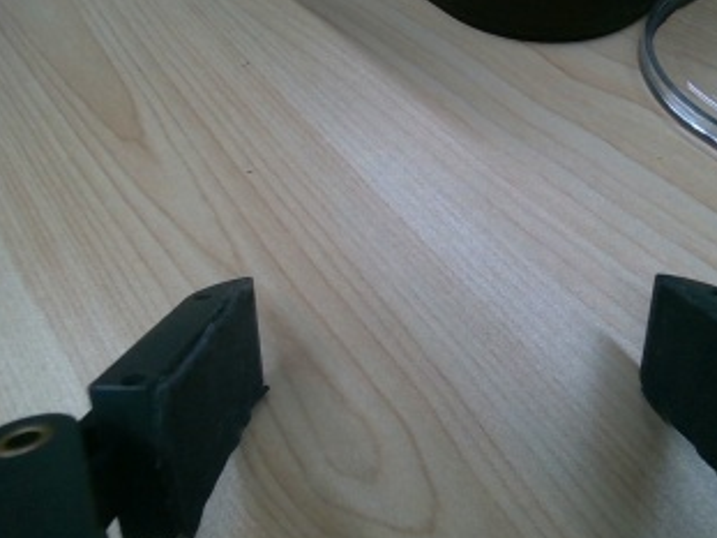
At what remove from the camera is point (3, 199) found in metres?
0.135

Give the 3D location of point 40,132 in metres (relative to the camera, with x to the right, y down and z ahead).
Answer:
(-0.087, -0.037, 0.146)

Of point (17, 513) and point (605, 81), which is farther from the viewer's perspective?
point (605, 81)

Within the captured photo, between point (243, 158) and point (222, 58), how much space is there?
0.041 meters

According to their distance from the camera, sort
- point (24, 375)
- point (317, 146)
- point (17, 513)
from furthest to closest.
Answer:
1. point (317, 146)
2. point (24, 375)
3. point (17, 513)

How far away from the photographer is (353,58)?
0.151 meters

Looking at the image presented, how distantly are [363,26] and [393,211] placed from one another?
73mm

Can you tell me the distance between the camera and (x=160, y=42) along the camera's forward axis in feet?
0.530

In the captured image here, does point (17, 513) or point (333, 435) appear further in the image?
point (333, 435)

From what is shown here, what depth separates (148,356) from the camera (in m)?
0.061

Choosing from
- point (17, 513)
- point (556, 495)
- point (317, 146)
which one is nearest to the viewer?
point (17, 513)

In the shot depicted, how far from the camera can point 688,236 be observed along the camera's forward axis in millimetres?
112

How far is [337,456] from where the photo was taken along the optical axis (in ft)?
0.317

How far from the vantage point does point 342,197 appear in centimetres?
12.6

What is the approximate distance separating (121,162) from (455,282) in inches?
3.67

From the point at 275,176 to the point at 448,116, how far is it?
5.0 centimetres

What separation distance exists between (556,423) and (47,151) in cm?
14.4

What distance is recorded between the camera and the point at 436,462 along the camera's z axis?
0.094 metres

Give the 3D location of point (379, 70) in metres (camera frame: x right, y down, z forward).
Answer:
(0.007, -0.059, 0.148)

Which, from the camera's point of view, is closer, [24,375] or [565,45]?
[24,375]

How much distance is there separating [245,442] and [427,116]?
9.4 cm

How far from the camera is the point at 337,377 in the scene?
10.4 centimetres

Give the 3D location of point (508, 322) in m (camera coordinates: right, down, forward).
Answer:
(0.033, 0.011, 0.106)
